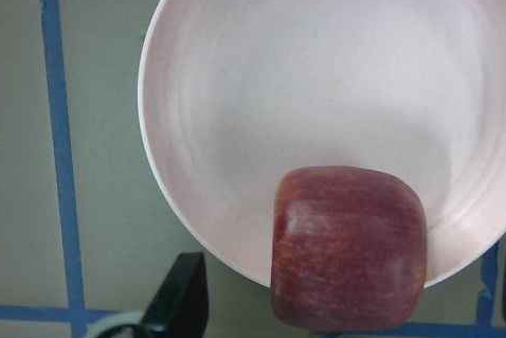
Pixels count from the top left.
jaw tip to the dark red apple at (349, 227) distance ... 4 centimeters
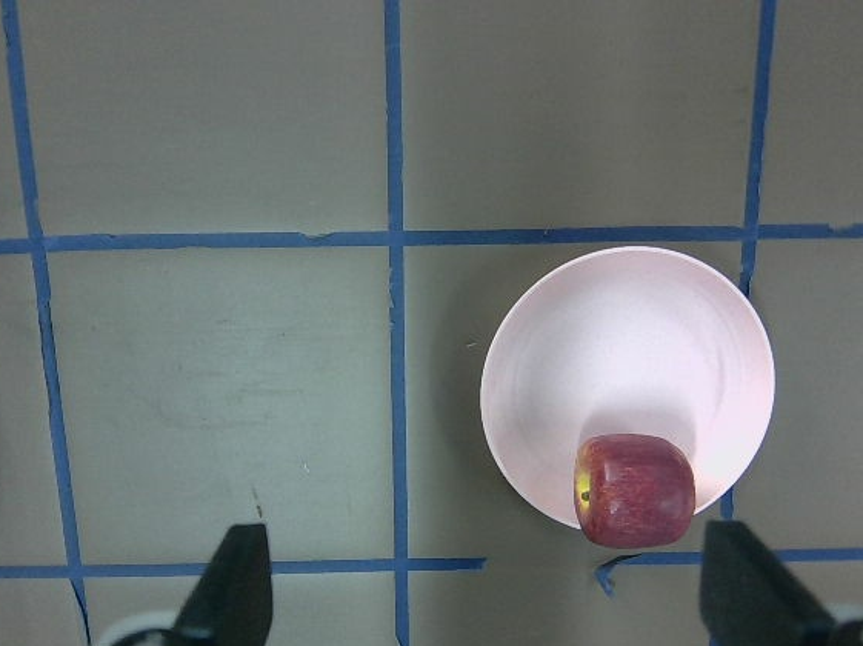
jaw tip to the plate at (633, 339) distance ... 36 centimeters
